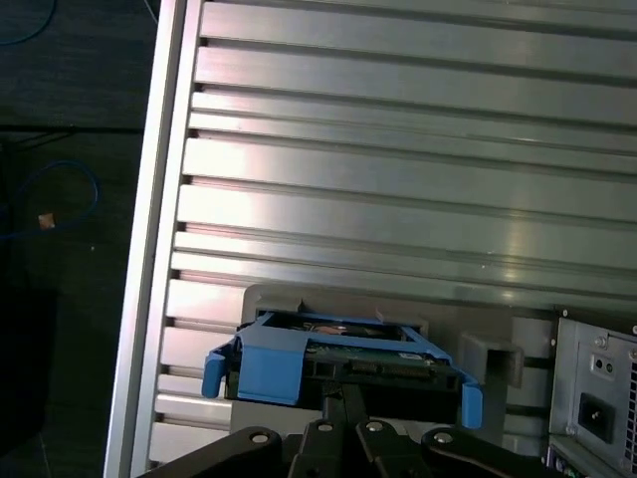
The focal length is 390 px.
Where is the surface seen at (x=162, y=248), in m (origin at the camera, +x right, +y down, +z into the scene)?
(-0.130, 0.004, 0.327)

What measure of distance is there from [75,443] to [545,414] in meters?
1.274

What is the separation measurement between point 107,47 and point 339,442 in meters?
1.404

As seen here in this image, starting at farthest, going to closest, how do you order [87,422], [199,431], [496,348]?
[87,422] > [199,431] > [496,348]

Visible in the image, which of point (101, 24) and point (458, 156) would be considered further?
point (101, 24)

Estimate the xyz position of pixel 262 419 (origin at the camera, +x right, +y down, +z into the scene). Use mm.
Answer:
(-45, 139, 311)

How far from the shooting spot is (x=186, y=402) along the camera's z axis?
323 mm

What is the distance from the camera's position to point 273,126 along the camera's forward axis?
0.329 m

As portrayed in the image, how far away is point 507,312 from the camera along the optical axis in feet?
1.040

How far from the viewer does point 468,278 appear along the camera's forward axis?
321 millimetres

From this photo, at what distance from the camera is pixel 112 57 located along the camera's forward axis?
116.9cm

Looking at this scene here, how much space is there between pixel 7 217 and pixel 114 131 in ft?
1.329

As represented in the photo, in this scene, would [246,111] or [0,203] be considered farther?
[0,203]

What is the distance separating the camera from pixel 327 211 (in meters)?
0.325

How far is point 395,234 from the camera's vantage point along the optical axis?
32.3 cm

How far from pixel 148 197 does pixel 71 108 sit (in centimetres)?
109.6

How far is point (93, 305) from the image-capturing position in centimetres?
113.7

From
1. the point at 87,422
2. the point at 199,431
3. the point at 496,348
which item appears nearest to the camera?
the point at 496,348

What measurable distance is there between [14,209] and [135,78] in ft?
1.745

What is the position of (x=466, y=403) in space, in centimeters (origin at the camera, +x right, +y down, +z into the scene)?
(5.9, 6.4, 15.7)

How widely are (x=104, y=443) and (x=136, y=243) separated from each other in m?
1.083

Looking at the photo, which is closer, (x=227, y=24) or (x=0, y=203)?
(x=227, y=24)

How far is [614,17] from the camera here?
12.71 inches
